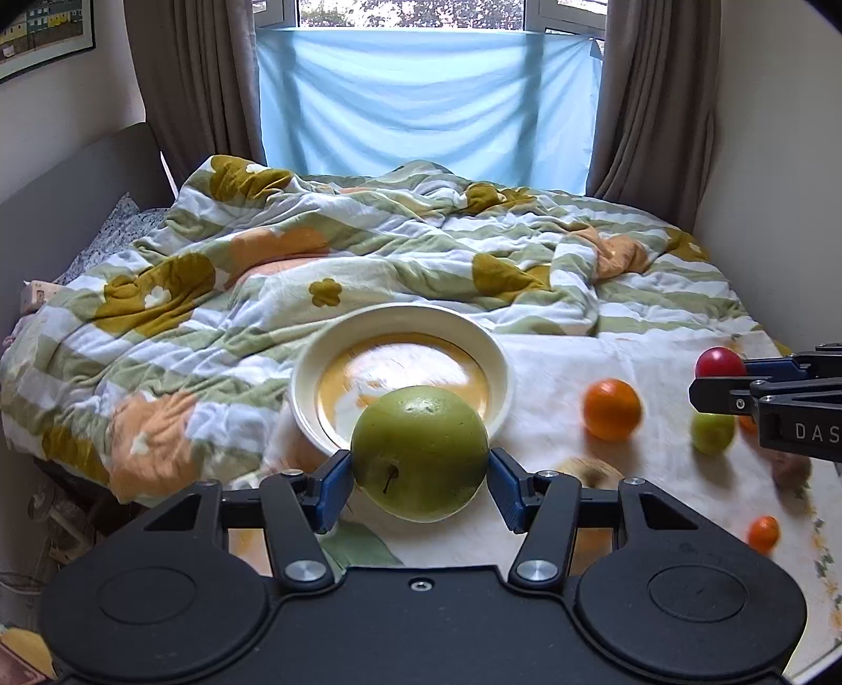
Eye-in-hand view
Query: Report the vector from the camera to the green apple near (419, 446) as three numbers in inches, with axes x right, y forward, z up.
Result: (0.0, 4.9, -1.0)
